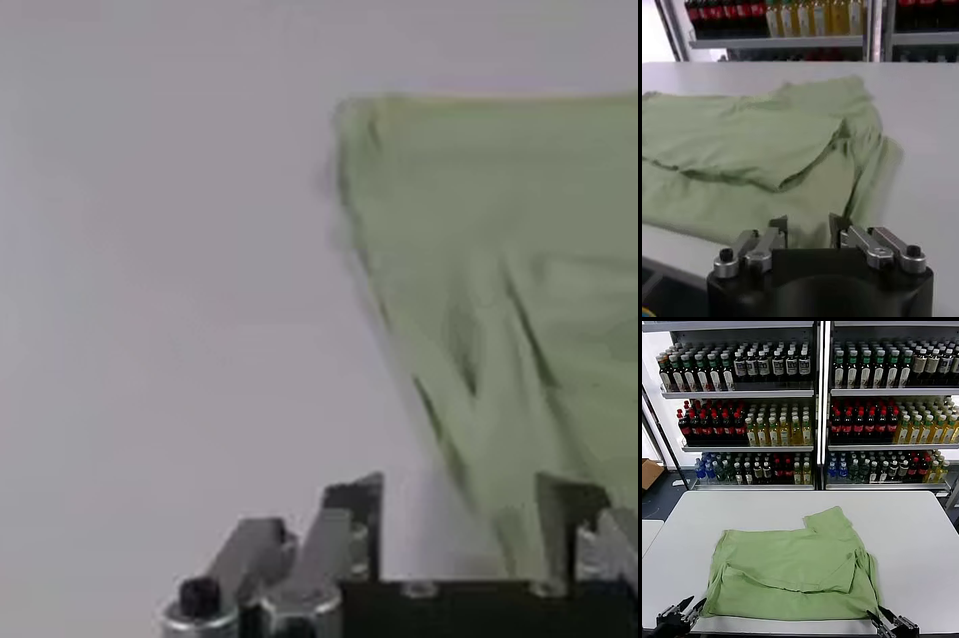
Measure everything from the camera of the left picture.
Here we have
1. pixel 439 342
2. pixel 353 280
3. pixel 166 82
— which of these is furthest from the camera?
pixel 166 82

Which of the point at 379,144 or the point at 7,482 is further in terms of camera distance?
the point at 379,144

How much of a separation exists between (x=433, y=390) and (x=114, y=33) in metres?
0.363

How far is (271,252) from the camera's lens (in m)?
0.384

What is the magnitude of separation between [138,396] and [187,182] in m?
0.139

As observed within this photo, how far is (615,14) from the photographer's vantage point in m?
0.552

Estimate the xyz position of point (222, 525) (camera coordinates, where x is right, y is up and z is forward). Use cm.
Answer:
(-2.9, -6.4, 28.4)

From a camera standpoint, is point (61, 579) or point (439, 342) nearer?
point (61, 579)

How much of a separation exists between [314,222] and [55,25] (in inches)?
11.01

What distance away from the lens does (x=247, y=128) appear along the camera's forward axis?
0.466 meters

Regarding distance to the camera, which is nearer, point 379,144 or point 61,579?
point 61,579

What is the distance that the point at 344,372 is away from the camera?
0.329 meters

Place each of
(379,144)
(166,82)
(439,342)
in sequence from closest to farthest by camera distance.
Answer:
(439,342), (379,144), (166,82)

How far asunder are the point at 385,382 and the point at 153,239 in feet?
0.443

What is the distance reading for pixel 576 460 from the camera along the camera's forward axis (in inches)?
10.99

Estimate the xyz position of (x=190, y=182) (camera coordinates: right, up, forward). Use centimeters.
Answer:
(-6.0, 6.5, 43.1)

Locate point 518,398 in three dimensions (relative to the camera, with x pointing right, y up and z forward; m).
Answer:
(0.067, -0.027, 0.295)

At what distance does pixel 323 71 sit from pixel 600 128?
0.165 meters

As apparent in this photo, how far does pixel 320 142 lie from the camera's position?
45.3 cm

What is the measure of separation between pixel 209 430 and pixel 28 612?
0.258 feet

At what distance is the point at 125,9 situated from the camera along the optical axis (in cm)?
58.9

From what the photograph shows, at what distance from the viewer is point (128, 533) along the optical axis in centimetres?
28.4

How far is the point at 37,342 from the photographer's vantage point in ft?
1.157
